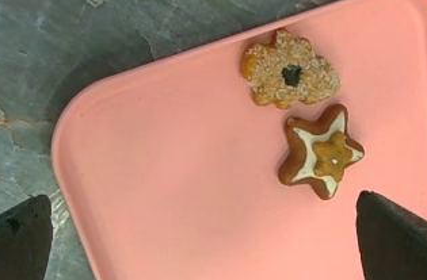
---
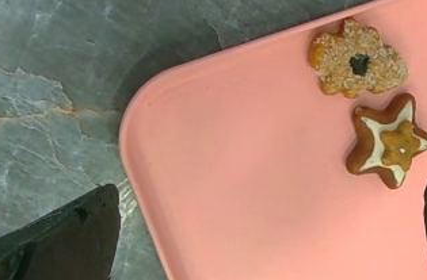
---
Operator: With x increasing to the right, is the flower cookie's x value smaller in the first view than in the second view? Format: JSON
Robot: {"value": "yes"}
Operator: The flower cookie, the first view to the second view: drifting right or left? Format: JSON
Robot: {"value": "right"}
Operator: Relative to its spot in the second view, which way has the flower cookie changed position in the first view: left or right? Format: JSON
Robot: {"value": "left"}
